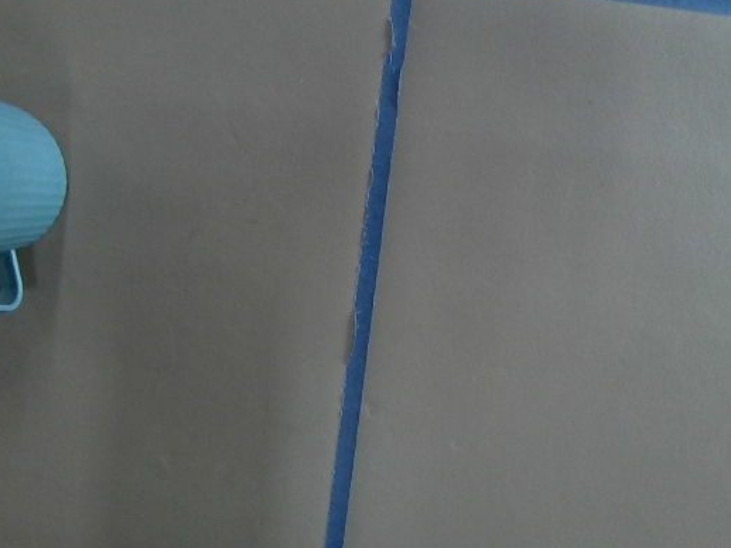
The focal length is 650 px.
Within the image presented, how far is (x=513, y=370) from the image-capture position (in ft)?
1.128

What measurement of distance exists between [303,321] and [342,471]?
83mm

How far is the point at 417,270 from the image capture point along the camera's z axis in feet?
1.116

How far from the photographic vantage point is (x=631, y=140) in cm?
32.9

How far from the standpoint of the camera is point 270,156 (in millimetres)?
337

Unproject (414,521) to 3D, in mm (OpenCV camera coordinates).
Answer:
(27, 133, 353)

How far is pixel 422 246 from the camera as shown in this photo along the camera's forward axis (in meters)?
0.339

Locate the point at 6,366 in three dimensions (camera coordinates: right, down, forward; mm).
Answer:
(-188, 48, 353)

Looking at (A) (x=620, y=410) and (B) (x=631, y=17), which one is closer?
(B) (x=631, y=17)

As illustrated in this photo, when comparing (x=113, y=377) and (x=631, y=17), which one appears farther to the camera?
(x=113, y=377)

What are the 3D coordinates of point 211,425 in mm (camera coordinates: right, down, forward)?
(-81, 80, 352)

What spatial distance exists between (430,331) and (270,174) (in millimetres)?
116

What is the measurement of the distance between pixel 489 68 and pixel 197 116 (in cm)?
15.2

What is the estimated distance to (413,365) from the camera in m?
0.345

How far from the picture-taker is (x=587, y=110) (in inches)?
12.93

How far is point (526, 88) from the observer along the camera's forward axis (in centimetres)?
32.8

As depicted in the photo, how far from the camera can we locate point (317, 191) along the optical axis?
338 millimetres

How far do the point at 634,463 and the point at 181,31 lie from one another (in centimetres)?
32.6

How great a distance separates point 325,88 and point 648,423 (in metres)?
0.244

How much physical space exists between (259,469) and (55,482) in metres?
0.108
